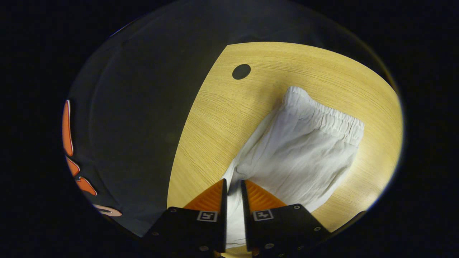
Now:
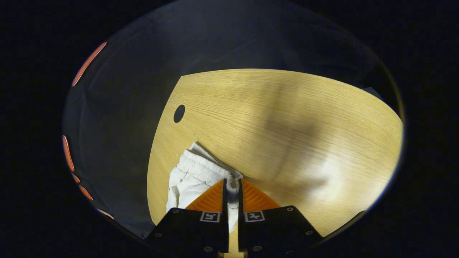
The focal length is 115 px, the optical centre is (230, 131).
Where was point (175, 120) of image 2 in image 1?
[237, 77]
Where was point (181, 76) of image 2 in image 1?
[228, 45]
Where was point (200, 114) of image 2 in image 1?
[278, 71]
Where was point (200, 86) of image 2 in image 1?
[266, 51]
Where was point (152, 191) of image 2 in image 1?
[184, 167]
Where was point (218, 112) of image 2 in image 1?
[300, 71]
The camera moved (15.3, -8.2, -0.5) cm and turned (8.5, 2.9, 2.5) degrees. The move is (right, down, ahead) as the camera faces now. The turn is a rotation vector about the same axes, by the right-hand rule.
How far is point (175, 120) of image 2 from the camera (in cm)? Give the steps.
In image 1: (237, 77)
Lens distortion: too large to triangulate
Depth by eye ≈ 29.5 cm
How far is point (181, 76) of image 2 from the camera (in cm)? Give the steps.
In image 1: (228, 45)
Lens distortion: too large to triangulate
Depth by eye ≈ 38.9 cm
